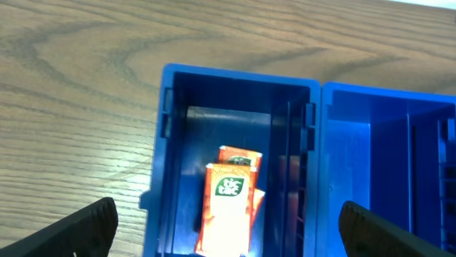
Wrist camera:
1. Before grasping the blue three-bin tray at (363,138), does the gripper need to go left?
No
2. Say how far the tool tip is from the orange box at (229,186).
7.1 cm
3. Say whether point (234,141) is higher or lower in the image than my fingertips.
Higher
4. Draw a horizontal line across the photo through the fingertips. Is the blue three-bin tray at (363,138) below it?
No
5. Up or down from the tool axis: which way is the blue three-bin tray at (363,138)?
Down
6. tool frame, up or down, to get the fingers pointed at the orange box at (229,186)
Down
